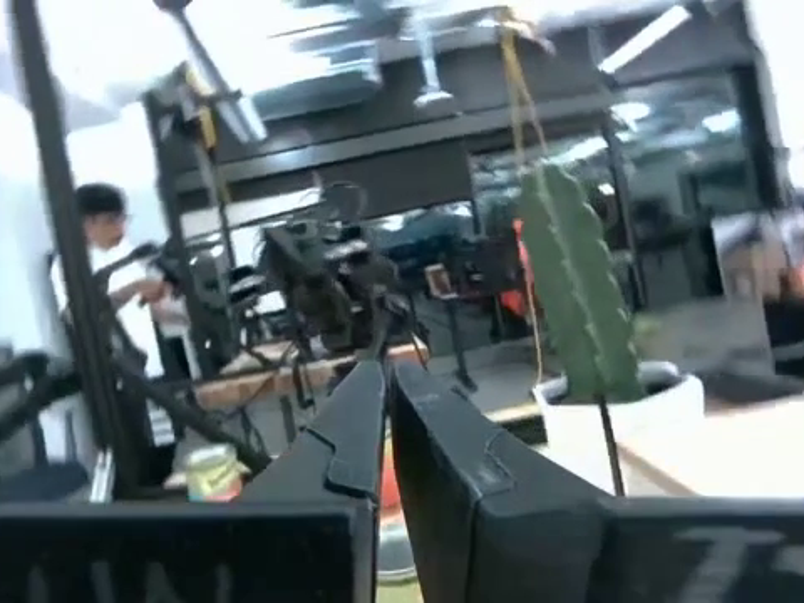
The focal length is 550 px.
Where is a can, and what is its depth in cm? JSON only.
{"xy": [215, 476], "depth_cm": 65.9}
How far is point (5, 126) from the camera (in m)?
3.387
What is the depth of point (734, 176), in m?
4.901
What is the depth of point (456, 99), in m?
5.211
